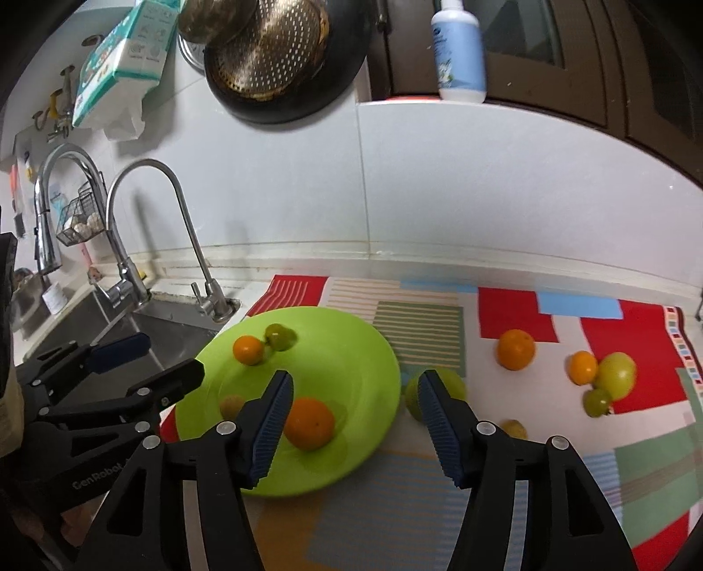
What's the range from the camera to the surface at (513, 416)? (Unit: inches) 7.6in.
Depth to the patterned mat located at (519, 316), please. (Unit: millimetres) Estimated at 288mm.
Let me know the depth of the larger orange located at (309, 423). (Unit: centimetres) The camera is 17.7cm from the larger orange located at (309, 423).
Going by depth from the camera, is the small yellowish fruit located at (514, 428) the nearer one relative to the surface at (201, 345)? yes
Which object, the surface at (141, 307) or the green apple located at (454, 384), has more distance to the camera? the surface at (141, 307)
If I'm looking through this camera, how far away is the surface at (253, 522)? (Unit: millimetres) About 140mm from the camera.
